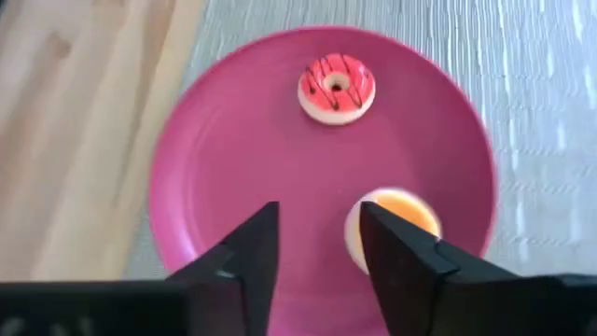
The axial distance from the jaws to the tiny red donut is 11.0 cm.
In the left-right direction, the tiny red donut is displaced from the claw by 1.5 cm to the right.
In the eye-in-hand camera, the up/down gap between the gripper's aim and the tiny red donut is 3.8 cm up.
